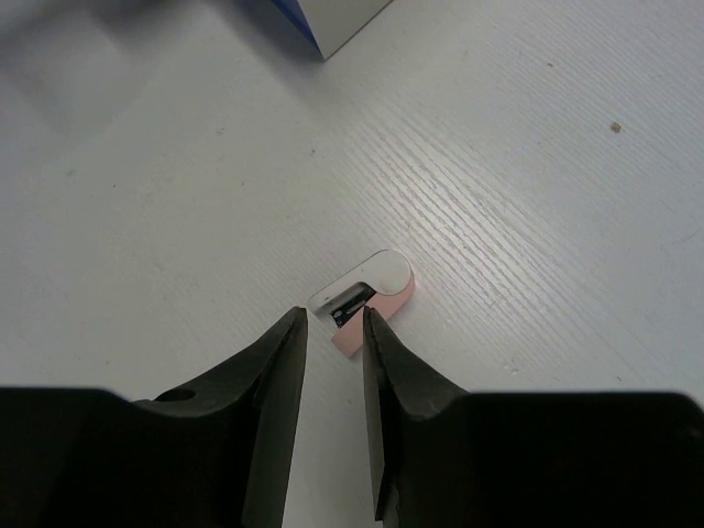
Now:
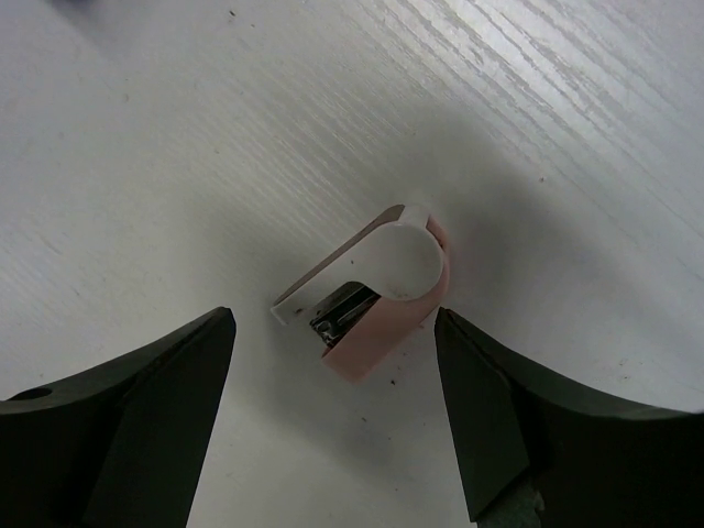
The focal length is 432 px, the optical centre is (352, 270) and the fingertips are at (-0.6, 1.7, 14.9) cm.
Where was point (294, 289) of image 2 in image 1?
[326, 286]
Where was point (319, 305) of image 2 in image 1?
[339, 297]
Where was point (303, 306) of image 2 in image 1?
[329, 295]
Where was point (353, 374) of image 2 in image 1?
[348, 353]
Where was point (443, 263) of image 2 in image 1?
[411, 274]
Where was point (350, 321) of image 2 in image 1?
[353, 312]
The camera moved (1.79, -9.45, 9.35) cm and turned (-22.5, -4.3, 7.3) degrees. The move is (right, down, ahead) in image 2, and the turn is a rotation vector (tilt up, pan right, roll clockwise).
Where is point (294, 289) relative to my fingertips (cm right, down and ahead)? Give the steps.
In image 1: (326, 286)
Lens distortion: small
Without the rotation = (326, 286) rotated by (22.5, 4.3, -7.3) degrees = (349, 111)
Parallax in y = 111 - 289 = -178 px
Pixels from centre = 111 - 270 = -159 px
Depth = (focal length · move down - pixels from centre · move ahead) / parallax = (432 · (-9.45) - (-159) · 9.35) / (-178) = (-4082.4 - (-1486.65)) / (-178) = -2595.75 / (-178) = 14.6 cm
Right of the camera = (x - centre x) · depth / focal length = (294 - 352) · 14.6 / 432 = -2.0 cm
Down from the camera = (y - centre y) · depth / focal length = (289 - 270) · 14.6 / 432 = 0.6 cm
Offset = (right, down, depth) - fingertips = (-2.0, 0.6, 14.6) - (-0.6, 1.7, 14.9) = (-1.4, -1.1, -0.3) cm
Between the fingers? maybe
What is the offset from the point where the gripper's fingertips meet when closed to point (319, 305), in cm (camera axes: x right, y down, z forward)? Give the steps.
In image 1: (339, 297)
Lens distortion: small
Without the rotation = (339, 297) rotated by (22.5, 4.3, -7.3) degrees = (364, 122)
Parallax in y = 122 - 305 = -183 px
Pixels from centre = 122 - 270 = -148 px
Depth = (focal length · move down - pixels from centre · move ahead) / parallax = (432 · (-9.45) - (-148) · 9.35) / (-183) = (-4082.4 - (-1383.8)) / (-183) = -2698.6 / (-183) = 14.7 cm
Right of the camera = (x - centre x) · depth / focal length = (319 - 352) · 14.7 / 432 = -1.1 cm
Down from the camera = (y - centre y) · depth / focal length = (305 - 270) · 14.7 / 432 = 1.2 cm
Offset = (right, down, depth) - fingertips = (-1.1, 1.2, 14.7) - (-0.6, 1.7, 14.9) = (-0.5, -0.5, -0.2) cm
Between the fingers? yes
